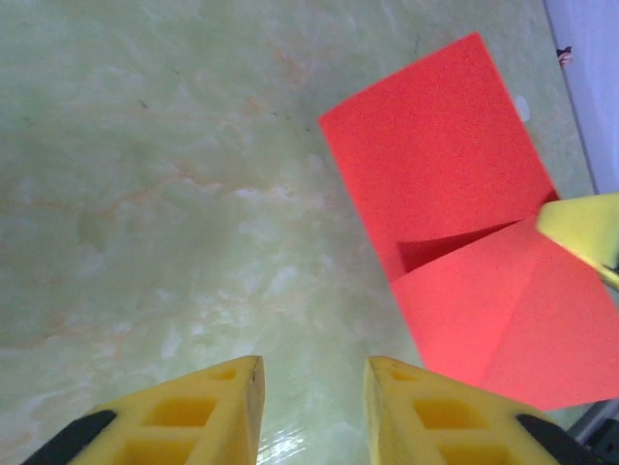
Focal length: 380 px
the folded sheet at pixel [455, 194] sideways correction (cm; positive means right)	+7.5
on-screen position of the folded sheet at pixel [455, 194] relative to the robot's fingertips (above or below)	above
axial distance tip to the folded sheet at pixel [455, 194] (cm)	12.1
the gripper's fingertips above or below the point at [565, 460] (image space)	above
